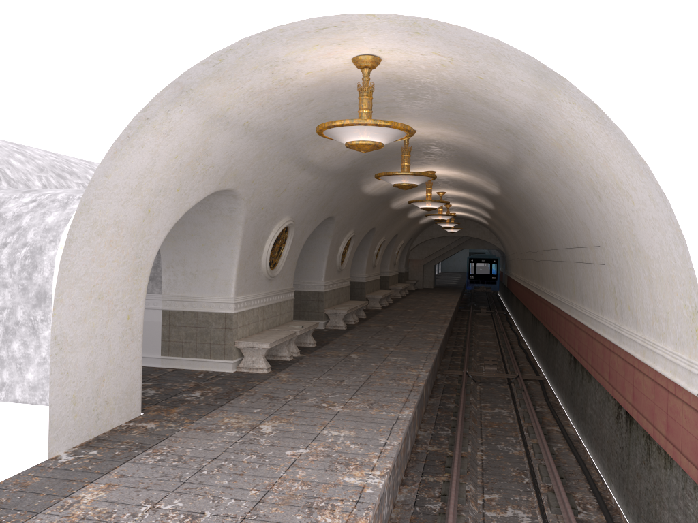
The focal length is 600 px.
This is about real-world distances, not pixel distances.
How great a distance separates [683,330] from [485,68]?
9.46ft

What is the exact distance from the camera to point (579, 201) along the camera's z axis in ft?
25.1

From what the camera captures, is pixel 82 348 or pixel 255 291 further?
pixel 255 291

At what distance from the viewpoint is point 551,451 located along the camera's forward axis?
9.22 metres

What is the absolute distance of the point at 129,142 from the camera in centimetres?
570

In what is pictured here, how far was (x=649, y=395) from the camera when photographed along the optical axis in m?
5.99

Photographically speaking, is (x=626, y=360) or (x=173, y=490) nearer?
(x=173, y=490)

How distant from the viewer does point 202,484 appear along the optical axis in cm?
517

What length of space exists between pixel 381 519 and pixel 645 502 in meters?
3.10

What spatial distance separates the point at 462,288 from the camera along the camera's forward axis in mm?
36698

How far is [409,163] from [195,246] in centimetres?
374

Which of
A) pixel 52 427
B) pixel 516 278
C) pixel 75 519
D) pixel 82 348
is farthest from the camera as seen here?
pixel 516 278

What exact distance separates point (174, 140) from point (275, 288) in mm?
5921

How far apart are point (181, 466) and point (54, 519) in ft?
4.28

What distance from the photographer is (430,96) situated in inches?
294

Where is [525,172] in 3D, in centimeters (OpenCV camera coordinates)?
(278, -141, 955)

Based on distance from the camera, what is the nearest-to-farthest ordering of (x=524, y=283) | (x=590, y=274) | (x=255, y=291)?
(x=590, y=274) < (x=255, y=291) < (x=524, y=283)

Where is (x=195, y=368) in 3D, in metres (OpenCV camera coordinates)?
(-2.56, 1.79, 10.05)

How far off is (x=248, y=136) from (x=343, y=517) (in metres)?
4.69

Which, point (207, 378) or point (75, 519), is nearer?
point (75, 519)

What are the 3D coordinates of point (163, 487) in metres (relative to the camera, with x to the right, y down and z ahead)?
(-1.56, 1.90, 5.08)

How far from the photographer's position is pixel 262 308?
1123cm

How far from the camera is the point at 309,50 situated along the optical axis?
583 centimetres
